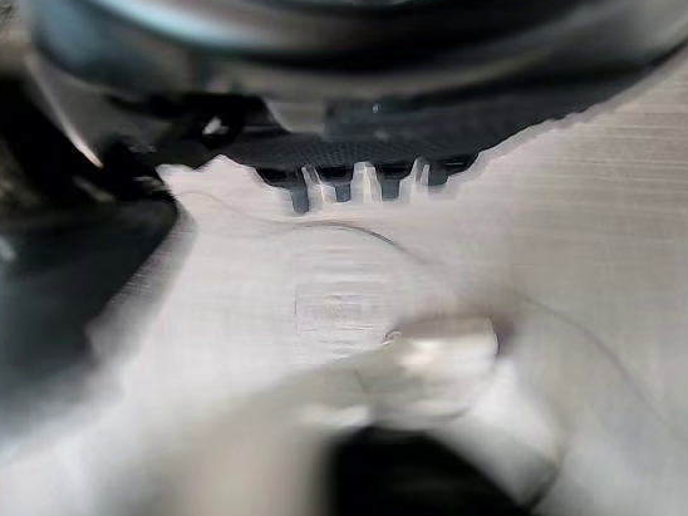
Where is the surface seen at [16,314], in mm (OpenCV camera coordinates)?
(-52, 9, 62)

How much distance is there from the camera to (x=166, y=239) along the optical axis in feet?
0.234

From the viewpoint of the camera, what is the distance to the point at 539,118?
56mm

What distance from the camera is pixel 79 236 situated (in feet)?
0.202

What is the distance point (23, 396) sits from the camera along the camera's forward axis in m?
0.070

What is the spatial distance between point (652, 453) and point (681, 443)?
0.053 ft

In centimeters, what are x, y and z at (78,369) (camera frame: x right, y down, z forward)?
(-5.1, 2.2, 7.5)

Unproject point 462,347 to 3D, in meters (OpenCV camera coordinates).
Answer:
(0.048, 0.036, 0.149)

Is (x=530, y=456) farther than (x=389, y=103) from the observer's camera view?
Yes

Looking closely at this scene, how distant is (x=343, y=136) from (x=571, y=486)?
0.157m

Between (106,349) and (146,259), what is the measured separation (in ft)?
0.072

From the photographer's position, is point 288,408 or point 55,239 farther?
point 288,408

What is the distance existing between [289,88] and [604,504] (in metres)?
0.182

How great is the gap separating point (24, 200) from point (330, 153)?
0.153 feet

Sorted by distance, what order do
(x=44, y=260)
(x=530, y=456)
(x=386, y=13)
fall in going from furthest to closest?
(x=530, y=456) > (x=44, y=260) > (x=386, y=13)

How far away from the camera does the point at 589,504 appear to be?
0.136m

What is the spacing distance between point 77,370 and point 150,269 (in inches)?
0.99

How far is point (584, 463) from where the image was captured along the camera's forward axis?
144 millimetres

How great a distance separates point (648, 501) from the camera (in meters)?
0.190

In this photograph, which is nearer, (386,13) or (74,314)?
(386,13)

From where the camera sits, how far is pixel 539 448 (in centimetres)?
14.3

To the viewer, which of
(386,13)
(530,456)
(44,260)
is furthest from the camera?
(530,456)

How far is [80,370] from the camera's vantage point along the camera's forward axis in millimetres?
75
